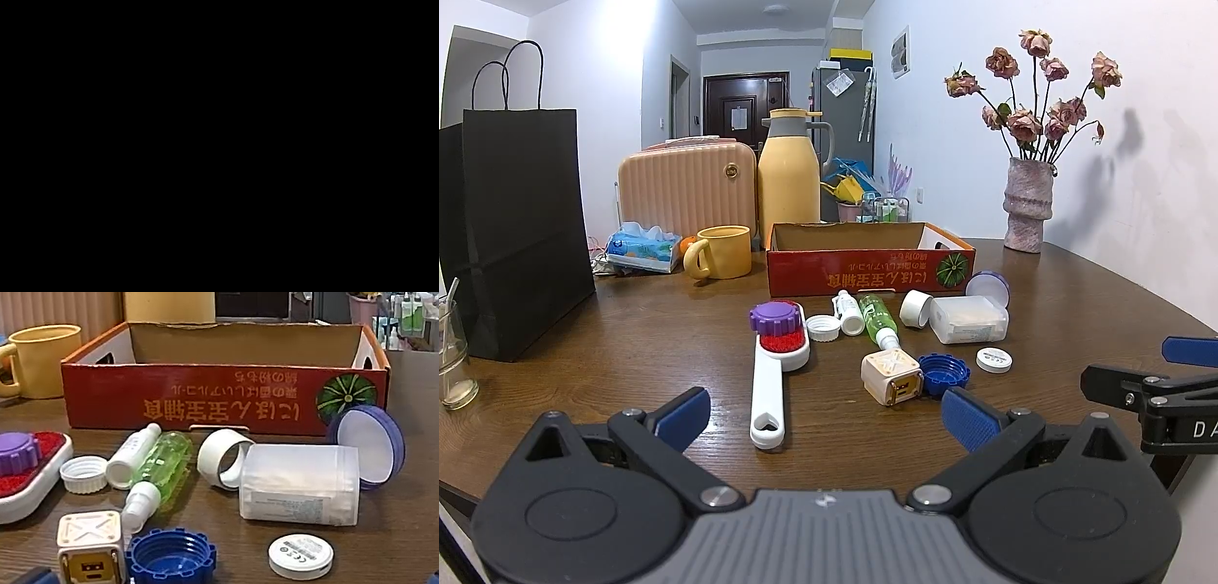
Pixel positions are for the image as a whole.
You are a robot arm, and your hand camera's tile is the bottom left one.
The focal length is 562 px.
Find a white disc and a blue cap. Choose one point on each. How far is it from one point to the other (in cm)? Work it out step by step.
White disc: pixel (300, 556), depth ≈ 34.5 cm
Blue cap: pixel (170, 560), depth ≈ 34.2 cm
Offset in the image plane ≈ 8.2 cm
Depth offset = 34.5 - 34.2 = 0.3 cm
Straight-line distance = √(offset in the image plane² + depth offset²) = √(8.2² + 0.3²) = 8.2 cm
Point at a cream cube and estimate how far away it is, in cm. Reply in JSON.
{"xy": [90, 549], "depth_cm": 31.5}
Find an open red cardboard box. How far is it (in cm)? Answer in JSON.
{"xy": [222, 400], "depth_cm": 54.4}
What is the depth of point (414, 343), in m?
2.308
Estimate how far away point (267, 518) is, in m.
0.396
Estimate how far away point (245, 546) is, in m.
0.375
